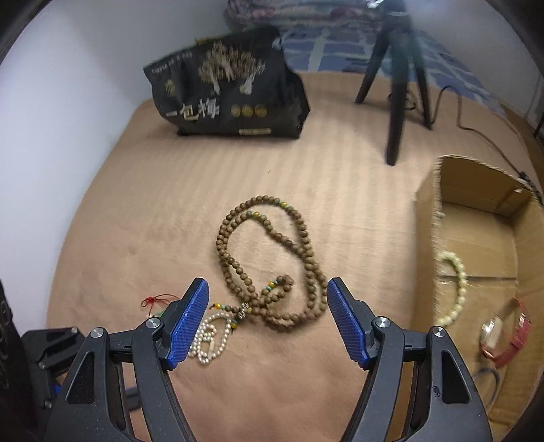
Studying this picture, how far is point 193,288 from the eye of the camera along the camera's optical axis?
0.10 m

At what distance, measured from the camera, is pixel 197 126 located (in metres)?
0.29

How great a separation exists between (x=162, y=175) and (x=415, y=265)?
1.141ft

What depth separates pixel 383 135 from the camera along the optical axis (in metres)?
0.22

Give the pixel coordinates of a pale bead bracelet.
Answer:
(456,289)

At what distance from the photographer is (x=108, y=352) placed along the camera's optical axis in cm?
5.2

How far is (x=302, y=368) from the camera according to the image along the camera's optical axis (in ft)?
0.47

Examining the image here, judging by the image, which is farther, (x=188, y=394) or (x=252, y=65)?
(x=252, y=65)

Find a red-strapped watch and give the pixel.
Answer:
[507,333]

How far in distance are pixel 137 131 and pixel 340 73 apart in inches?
18.79

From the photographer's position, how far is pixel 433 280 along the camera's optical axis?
0.10 meters

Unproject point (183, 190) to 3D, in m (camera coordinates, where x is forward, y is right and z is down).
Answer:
(0.262, -0.112, -0.047)

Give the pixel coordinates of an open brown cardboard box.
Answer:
(476, 218)

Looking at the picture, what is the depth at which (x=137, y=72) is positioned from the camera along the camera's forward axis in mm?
393

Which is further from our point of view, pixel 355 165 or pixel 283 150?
pixel 283 150

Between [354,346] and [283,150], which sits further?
[283,150]

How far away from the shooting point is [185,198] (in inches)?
10.00

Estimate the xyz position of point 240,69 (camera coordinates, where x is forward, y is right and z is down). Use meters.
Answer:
(0.190, -0.031, -0.180)

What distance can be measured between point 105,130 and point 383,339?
2.094 ft

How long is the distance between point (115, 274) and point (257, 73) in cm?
31.7
